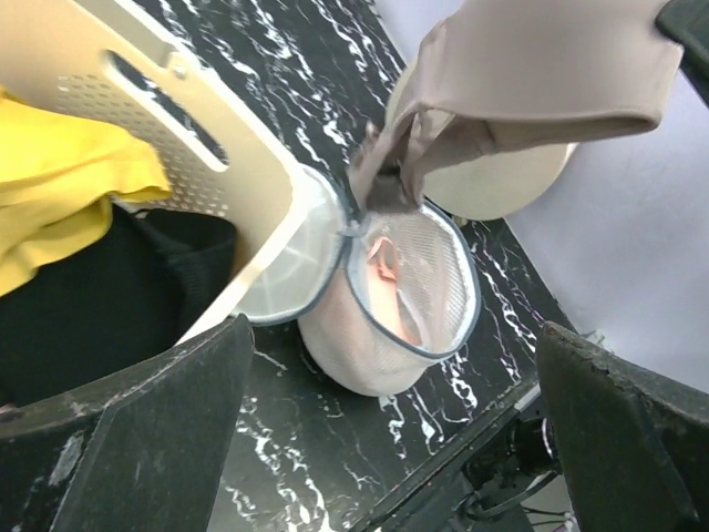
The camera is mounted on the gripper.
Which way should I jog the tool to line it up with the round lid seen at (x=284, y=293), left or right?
left
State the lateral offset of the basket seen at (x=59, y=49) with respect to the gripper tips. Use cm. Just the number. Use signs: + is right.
-24.1
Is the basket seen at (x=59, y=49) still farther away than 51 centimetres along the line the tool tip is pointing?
No.
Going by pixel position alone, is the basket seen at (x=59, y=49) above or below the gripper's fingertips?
Above.
